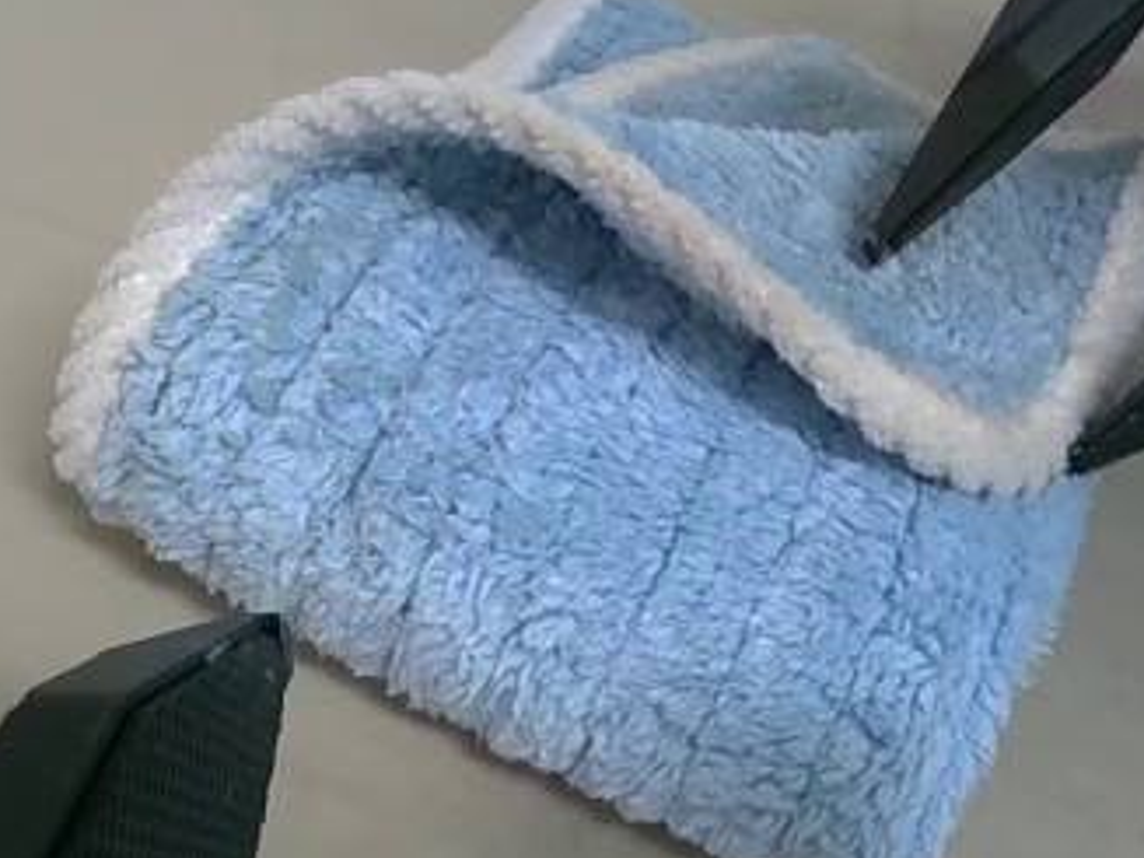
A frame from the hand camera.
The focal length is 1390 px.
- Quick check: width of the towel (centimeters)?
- About 12.3 cm.
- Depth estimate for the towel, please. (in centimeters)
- About 17.1 cm.
